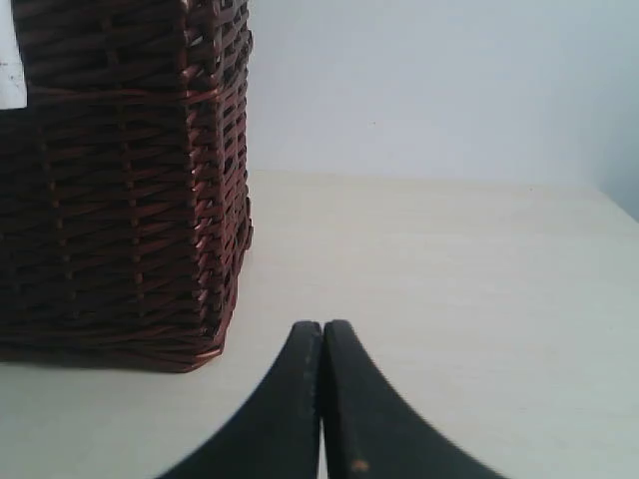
**Question:** Give me the direct distance from pixel (68,365) to pixel (359,43).
A: 481 mm B: 761 mm C: 1204 mm
**Answer:** A

**Question:** I'd like the distance from the camera to pixel (359,43).
A: 621 mm B: 302 mm
**Answer:** A

**Question:** how about pixel (271,166), is it farther than 410 mm from the camera
A: No B: Yes
**Answer:** B

**Question:** What depth would a depth sensor at the camera report for pixel (610,77)?
A: 646 mm B: 459 mm
**Answer:** A

